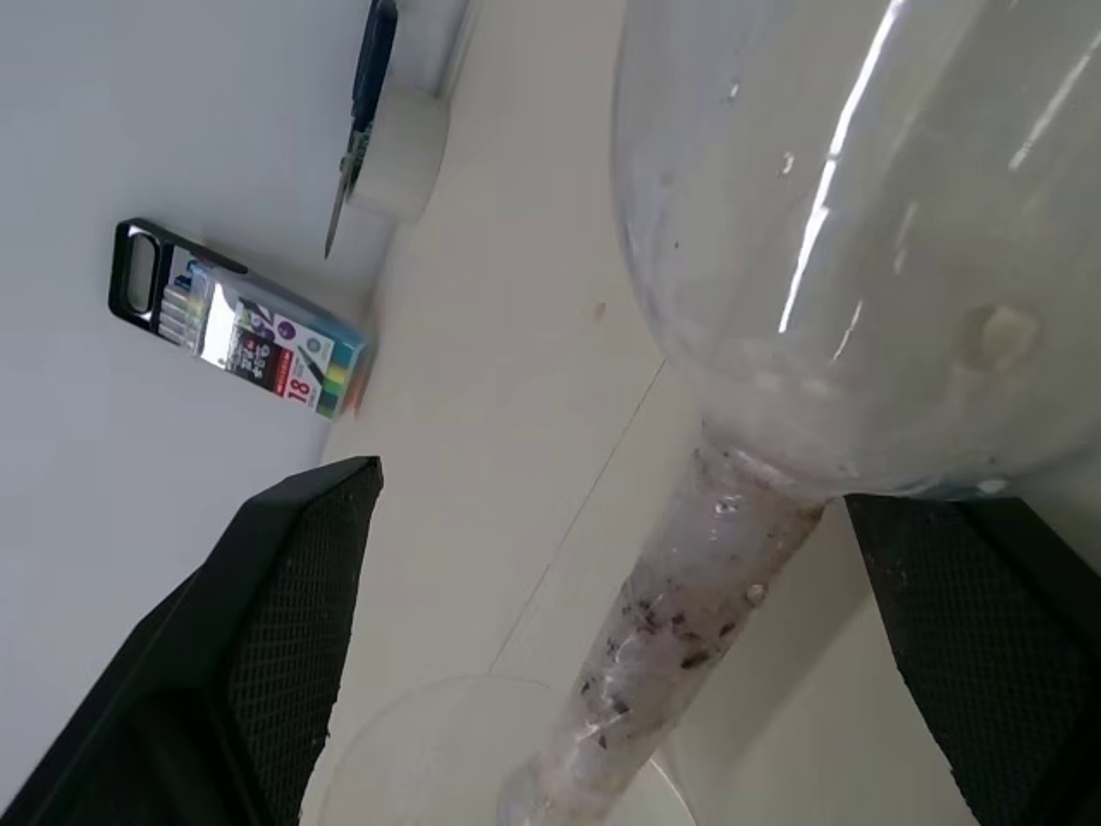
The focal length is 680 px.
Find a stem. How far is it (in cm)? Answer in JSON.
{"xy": [735, 523], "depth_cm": 8.3}
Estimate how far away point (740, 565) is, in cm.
8.5
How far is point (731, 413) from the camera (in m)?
0.07
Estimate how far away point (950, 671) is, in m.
0.07
